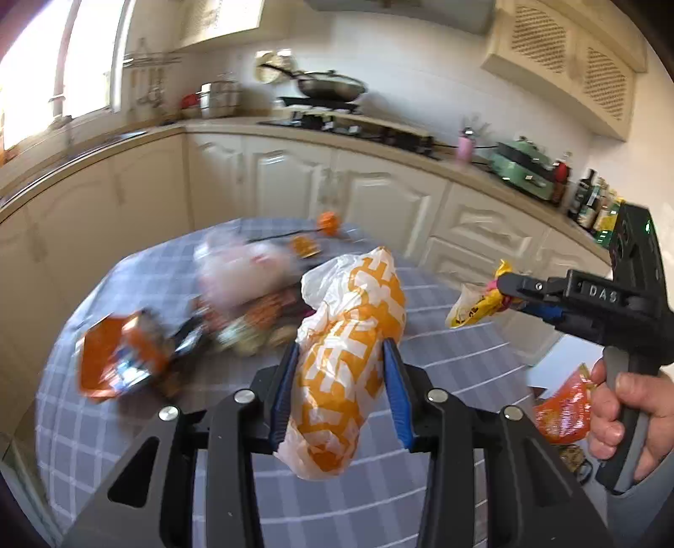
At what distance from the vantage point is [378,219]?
0.927 metres

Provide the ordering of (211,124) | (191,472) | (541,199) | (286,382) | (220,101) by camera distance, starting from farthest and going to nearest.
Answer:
(220,101), (211,124), (541,199), (286,382), (191,472)

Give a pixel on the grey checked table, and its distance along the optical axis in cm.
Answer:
[442,358], 25.3 cm

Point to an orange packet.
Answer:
(562,412)

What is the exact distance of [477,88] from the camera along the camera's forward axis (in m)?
0.893

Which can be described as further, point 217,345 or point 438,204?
point 438,204

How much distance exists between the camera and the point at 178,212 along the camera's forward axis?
115.4 centimetres

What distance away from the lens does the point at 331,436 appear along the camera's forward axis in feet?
0.283

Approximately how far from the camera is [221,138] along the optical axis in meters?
0.927

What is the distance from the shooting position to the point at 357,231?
43.8 centimetres

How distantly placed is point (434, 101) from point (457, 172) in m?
0.648

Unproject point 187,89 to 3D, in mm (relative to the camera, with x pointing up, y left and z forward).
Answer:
(1351, 1068, 1211)

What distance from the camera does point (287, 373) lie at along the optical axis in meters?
0.095

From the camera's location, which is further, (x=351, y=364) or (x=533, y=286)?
(x=533, y=286)

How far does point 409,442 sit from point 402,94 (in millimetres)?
1456

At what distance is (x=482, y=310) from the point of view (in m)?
0.190

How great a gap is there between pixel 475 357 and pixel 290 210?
941 mm

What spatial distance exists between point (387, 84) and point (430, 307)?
4.257 feet

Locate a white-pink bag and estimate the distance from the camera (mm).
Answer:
(239, 269), 250 mm

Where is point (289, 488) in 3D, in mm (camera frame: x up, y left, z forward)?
(-148, 36, 141)

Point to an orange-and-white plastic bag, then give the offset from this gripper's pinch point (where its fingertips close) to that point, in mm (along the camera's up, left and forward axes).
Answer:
[350, 338], offset (11, -5, -21)
